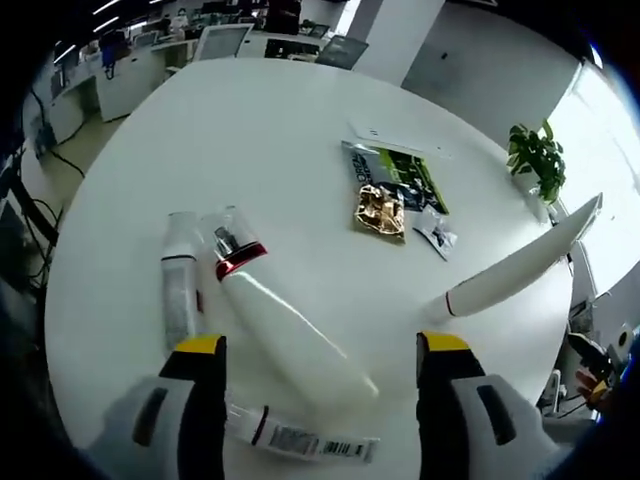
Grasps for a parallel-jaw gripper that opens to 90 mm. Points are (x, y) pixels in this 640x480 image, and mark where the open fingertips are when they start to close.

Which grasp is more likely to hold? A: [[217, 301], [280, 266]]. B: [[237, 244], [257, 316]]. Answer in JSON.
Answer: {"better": "A", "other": "finger_hits_object"}

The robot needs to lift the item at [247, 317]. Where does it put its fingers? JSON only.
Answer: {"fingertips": [[209, 295], [277, 257]]}

